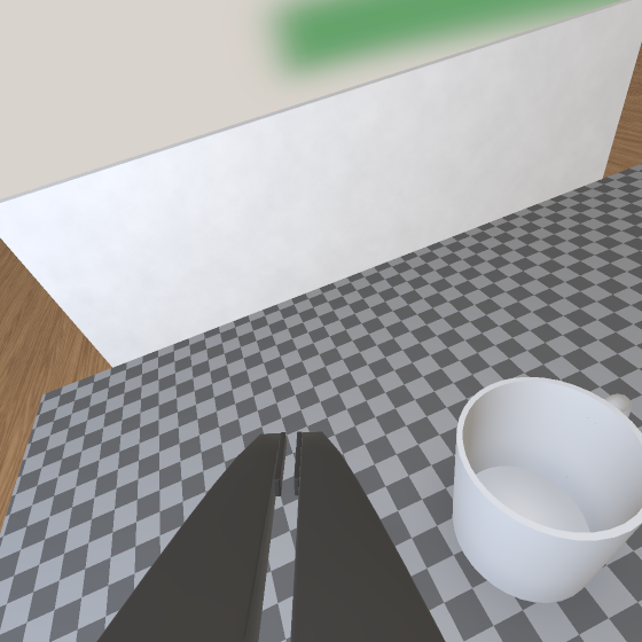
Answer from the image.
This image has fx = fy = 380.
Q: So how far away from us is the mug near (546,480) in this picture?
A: Looks like 26.9 cm.
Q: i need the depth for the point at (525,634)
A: Close to 21.6 cm.
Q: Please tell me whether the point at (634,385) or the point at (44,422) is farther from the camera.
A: I'd go with the point at (44,422).
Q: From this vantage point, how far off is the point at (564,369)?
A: Close to 33.6 cm.
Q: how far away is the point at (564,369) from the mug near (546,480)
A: Around 11.2 cm.
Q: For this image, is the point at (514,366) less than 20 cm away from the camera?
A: No
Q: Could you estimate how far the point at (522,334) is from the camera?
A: The point at (522,334) sits about 37.5 cm away.
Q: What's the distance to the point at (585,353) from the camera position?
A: 34.4 cm or so.
